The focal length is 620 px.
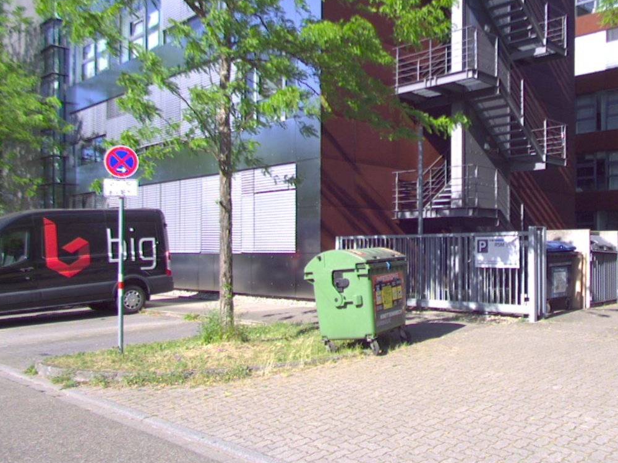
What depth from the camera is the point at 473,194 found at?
54.8 feet

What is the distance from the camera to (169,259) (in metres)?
16.4

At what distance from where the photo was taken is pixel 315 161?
1493 cm

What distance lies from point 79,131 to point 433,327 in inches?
797

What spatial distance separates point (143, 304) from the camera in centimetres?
1568

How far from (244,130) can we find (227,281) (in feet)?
7.82

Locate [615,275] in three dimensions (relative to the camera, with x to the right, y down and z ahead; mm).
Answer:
(7036, 984, 13317)

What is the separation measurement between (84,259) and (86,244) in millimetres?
346

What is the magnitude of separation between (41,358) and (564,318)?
8.90 metres

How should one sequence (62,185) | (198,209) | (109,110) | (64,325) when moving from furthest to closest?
(62,185), (109,110), (198,209), (64,325)

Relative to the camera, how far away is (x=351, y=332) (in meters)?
8.28

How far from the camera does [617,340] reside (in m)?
8.52

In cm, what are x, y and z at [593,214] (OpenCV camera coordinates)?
(1582, -93, 3240)

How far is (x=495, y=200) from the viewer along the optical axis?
15.0 meters

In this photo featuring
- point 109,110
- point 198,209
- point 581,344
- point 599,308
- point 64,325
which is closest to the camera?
point 581,344

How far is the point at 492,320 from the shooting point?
37.1 feet

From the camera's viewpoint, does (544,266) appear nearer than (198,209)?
Yes

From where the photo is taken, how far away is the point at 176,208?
20.4 metres

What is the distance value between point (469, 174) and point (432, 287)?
4899 mm

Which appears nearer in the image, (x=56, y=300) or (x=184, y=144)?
(x=184, y=144)

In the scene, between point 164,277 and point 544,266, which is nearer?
point 544,266

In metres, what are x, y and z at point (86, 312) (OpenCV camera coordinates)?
(-5.64, 2.06, 17.11)

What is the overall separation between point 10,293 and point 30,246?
104 centimetres
